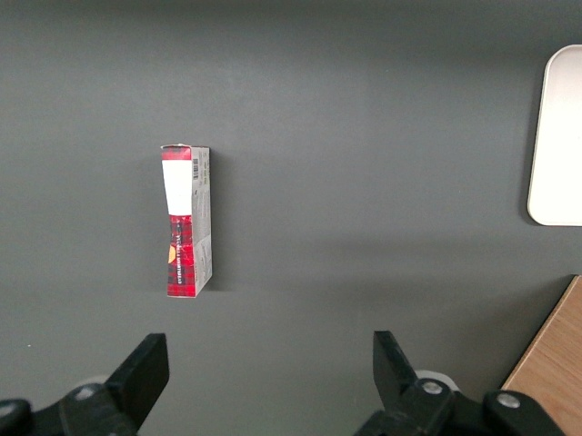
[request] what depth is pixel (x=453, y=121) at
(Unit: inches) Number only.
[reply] 20.7
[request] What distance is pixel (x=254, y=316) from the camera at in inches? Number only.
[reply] 23.1
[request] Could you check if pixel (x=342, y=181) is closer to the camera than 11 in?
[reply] No
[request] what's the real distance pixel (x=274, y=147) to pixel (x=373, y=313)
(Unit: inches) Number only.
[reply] 12.4
